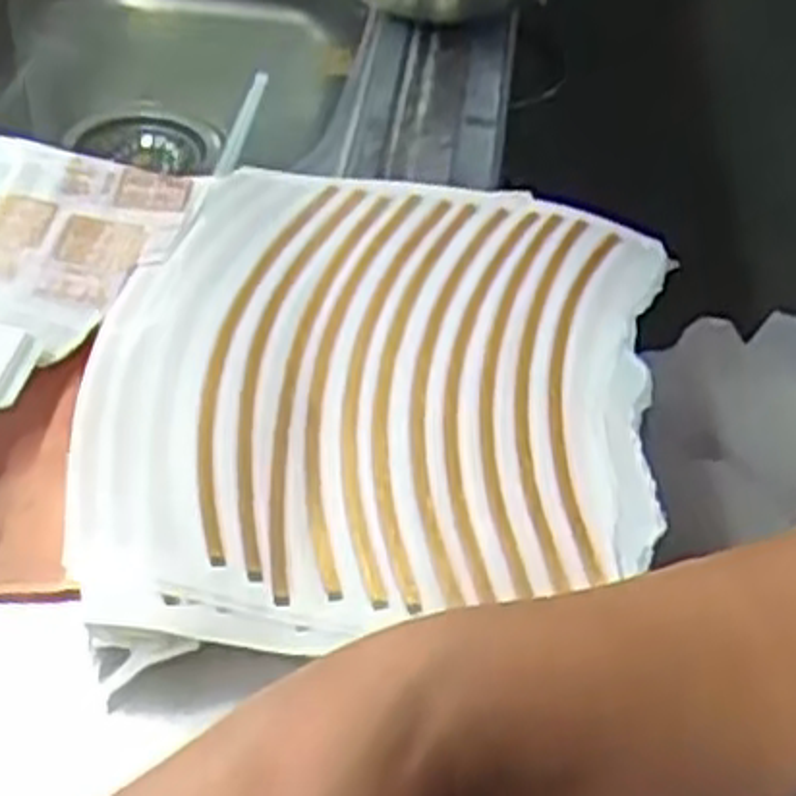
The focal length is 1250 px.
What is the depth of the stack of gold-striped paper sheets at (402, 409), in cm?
49.2
